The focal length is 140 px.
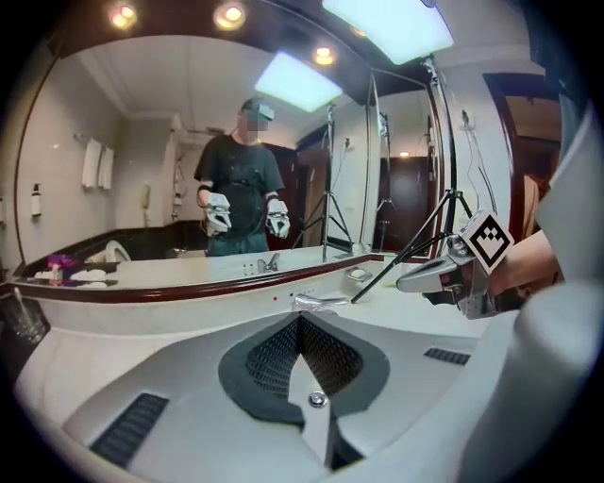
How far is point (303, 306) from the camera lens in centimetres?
29.1

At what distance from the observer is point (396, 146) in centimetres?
74.0

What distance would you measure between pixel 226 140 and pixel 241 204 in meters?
0.40

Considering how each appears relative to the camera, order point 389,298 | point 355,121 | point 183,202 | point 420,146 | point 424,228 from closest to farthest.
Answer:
1. point 424,228
2. point 389,298
3. point 420,146
4. point 355,121
5. point 183,202

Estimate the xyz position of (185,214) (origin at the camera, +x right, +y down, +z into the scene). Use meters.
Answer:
(-1.575, -0.341, 1.627)

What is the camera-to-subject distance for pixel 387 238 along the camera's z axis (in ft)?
2.79

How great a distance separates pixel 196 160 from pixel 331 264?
2177 millimetres

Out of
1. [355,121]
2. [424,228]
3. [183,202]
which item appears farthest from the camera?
[183,202]

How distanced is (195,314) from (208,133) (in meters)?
2.18

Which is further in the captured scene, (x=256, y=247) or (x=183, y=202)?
(x=183, y=202)

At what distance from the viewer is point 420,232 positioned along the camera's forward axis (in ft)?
1.22

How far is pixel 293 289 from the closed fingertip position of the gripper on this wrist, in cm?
31.5

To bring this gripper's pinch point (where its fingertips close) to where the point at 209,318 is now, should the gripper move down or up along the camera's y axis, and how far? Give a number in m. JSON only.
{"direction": "down", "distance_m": 0.138}

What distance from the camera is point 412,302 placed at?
0.45 meters

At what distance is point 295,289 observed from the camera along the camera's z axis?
0.41 metres

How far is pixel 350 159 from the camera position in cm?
101.6

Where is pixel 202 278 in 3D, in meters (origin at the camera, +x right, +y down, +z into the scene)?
(-0.411, 0.166, 0.518)

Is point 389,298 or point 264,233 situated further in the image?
point 264,233

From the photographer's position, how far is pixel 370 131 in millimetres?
859

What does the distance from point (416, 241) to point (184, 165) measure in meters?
2.41

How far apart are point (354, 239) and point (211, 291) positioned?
968mm

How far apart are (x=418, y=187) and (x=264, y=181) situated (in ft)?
3.21

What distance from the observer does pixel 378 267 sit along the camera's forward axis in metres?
0.61

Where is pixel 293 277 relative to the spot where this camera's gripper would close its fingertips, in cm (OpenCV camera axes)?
(-2.6, 5.6, 28.4)

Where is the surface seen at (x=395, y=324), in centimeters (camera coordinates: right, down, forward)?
(29.2, 26.0, 35.0)

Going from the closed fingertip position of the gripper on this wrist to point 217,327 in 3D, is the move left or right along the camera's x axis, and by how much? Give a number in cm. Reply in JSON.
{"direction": "left", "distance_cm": 21.7}
